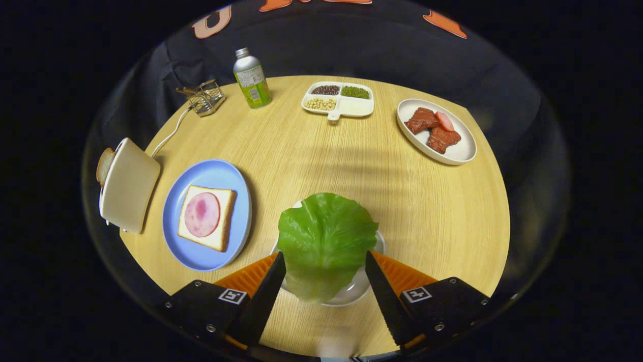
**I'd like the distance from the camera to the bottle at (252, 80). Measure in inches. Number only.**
10.9

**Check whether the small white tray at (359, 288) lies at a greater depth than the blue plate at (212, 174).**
No

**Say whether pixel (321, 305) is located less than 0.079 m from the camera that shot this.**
No

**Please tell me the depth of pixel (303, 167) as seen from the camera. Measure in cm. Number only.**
26.5

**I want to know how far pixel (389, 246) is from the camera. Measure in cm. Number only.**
19.4

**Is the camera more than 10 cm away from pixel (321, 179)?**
Yes

